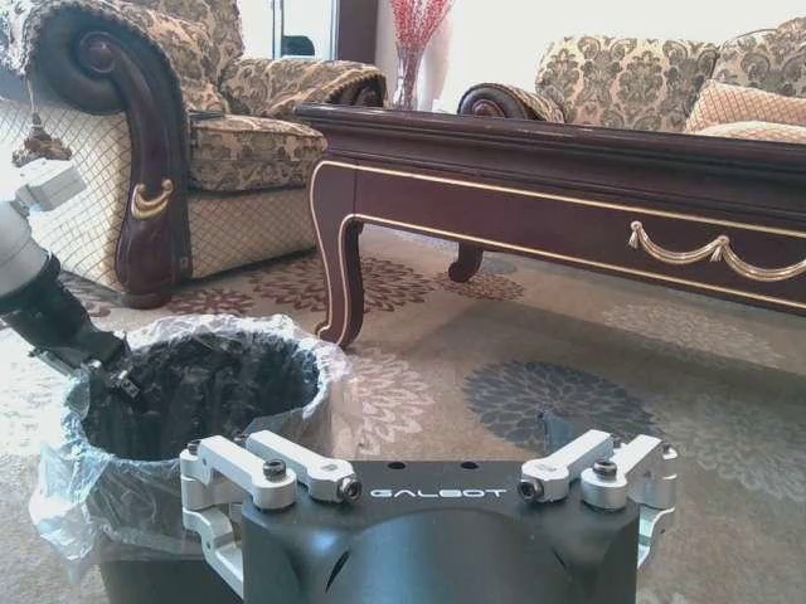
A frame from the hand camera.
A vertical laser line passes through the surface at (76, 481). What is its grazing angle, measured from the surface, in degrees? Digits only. 28
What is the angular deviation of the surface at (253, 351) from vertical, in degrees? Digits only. 18
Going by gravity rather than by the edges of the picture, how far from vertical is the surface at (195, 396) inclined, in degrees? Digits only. 25
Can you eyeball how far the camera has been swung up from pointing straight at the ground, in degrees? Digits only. 70
